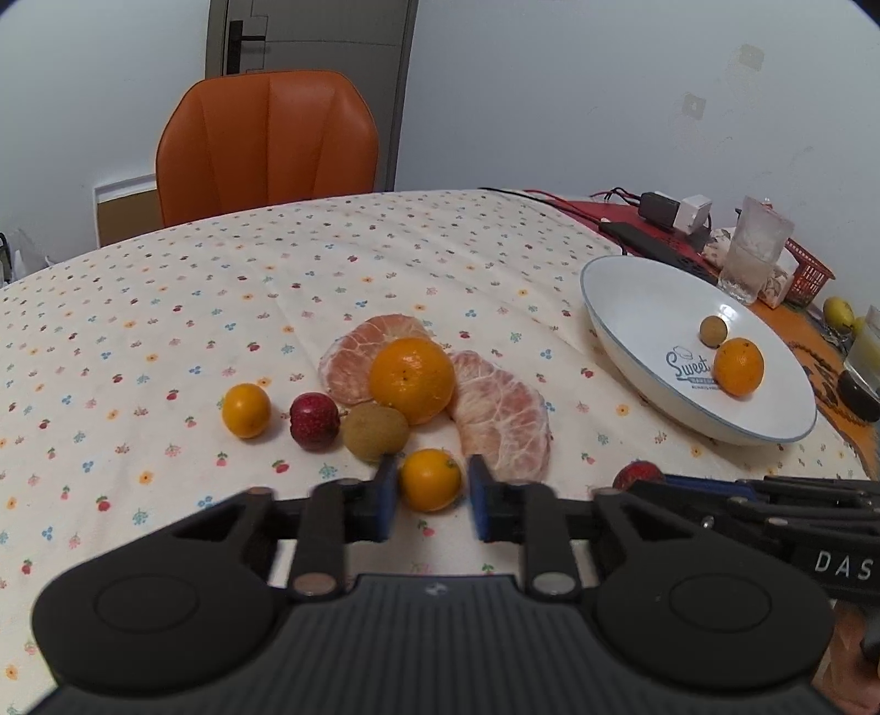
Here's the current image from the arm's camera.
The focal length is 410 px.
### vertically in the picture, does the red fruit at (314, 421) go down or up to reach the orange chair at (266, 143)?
up

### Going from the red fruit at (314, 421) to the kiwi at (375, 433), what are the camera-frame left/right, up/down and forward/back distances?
right 2.7 cm / down 0.4 cm / back 0.3 cm

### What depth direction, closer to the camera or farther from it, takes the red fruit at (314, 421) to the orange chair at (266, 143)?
farther

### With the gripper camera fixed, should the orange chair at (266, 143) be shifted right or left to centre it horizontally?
right

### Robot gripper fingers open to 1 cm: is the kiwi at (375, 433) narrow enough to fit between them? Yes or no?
no

